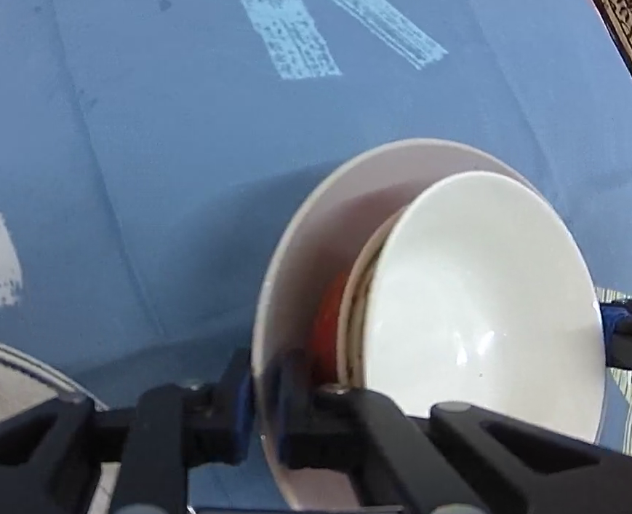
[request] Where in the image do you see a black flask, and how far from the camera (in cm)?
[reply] This photo doesn't show any black flask.
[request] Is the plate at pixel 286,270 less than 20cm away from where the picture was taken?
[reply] Yep.
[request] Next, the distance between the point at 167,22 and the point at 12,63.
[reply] 7.2cm.
